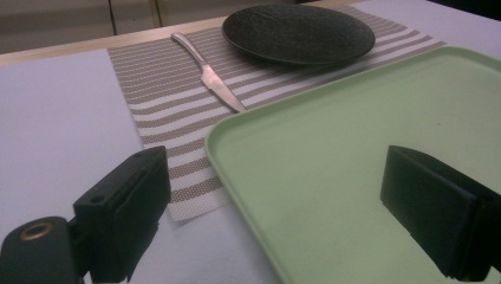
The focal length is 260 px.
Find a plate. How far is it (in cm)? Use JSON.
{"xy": [293, 33], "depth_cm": 37.6}
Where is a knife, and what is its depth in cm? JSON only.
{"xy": [210, 79], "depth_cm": 29.4}
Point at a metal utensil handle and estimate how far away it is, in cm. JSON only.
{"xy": [177, 37], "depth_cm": 37.6}
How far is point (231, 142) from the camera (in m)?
0.222
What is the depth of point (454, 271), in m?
0.065
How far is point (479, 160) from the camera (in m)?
0.215
